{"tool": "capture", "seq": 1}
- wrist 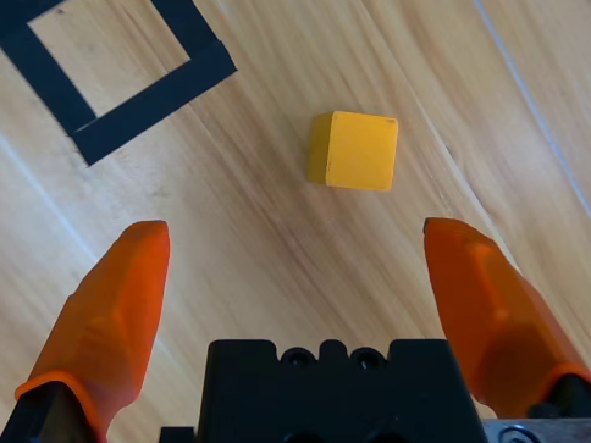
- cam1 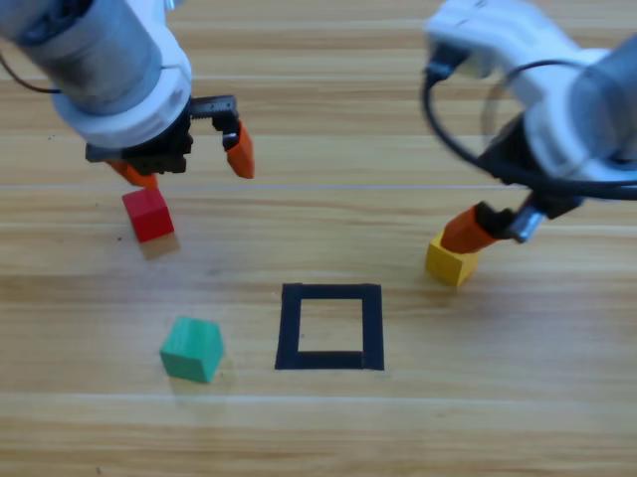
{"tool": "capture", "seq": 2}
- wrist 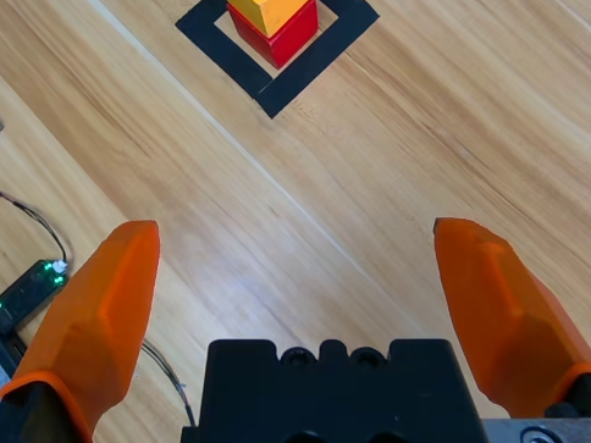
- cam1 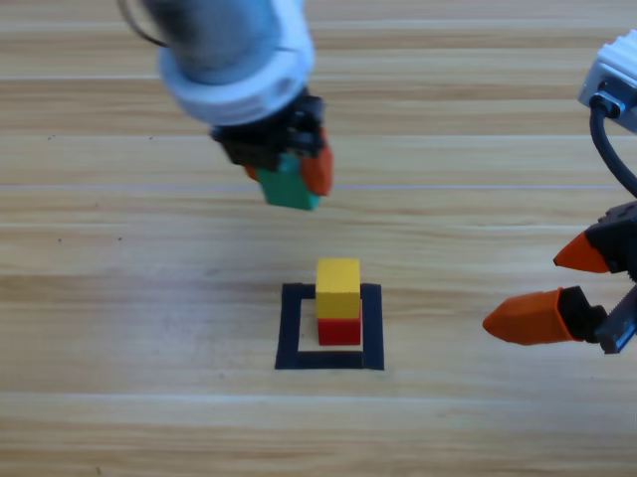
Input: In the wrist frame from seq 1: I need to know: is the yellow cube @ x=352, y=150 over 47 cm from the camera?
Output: no
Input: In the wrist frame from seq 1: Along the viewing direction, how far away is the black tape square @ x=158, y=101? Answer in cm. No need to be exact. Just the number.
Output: 27
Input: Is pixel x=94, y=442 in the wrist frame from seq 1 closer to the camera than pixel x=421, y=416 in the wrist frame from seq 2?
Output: no
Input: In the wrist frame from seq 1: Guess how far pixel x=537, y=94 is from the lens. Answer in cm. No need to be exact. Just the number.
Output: 32
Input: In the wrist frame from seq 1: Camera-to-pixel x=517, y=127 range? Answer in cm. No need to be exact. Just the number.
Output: 32
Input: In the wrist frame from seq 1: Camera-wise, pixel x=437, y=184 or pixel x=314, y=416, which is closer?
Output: pixel x=314, y=416
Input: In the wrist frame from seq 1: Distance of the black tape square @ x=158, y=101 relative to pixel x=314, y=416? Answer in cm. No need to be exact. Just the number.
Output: 24
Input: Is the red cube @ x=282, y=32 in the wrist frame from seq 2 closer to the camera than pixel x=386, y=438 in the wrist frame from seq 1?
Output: no
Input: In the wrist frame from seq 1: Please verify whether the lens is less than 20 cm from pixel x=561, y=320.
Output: no
